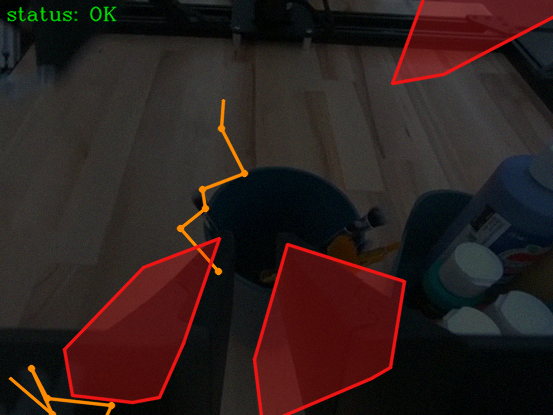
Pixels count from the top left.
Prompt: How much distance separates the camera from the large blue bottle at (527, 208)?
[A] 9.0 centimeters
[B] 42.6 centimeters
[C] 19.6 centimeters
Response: [C]

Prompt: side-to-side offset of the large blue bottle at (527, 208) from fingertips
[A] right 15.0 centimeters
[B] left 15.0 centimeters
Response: [A]

